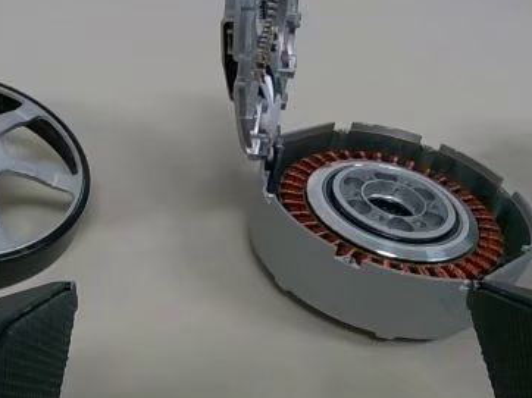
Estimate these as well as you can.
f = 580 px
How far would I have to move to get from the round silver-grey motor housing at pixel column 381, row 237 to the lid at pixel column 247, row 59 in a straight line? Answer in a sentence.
The vector from the round silver-grey motor housing at pixel column 381, row 237 to the lid at pixel column 247, row 59 has a length of 7.0 cm.
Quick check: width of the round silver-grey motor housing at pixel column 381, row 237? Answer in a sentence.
Edge to edge, the round silver-grey motor housing at pixel column 381, row 237 spans 8.4 cm.
